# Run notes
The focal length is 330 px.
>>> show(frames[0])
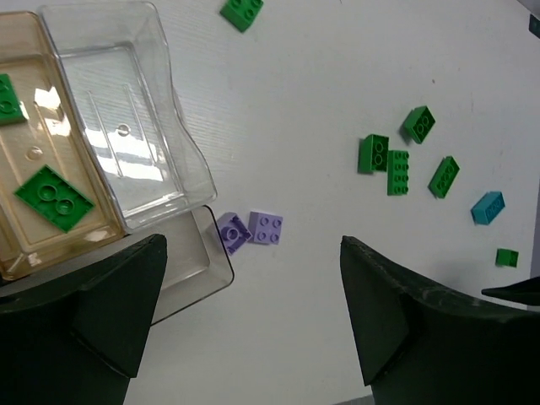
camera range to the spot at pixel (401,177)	473 millimeters
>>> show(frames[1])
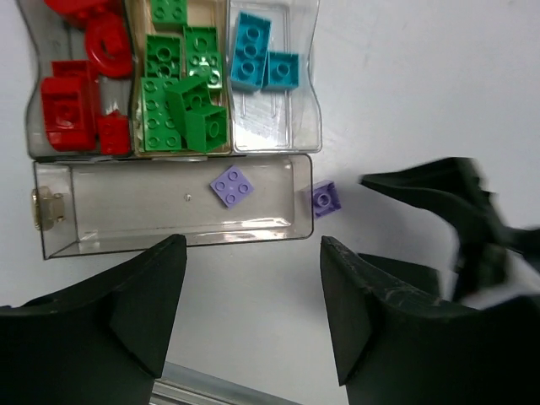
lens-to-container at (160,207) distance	335 millimeters
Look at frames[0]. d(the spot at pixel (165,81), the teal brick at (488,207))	559 millimeters
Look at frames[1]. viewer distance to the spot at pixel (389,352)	67 millimeters
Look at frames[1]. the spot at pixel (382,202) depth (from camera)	377 millimeters
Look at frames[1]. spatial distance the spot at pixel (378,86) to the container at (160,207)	268 millimeters
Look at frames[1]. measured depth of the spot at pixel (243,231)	352 millimeters
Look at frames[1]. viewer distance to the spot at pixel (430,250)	395 millimeters
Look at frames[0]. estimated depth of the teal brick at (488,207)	568 millimeters
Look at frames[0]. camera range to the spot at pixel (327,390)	440 millimeters
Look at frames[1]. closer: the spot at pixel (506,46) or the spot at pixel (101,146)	the spot at pixel (101,146)
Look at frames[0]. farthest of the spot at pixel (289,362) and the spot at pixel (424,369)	the spot at pixel (289,362)
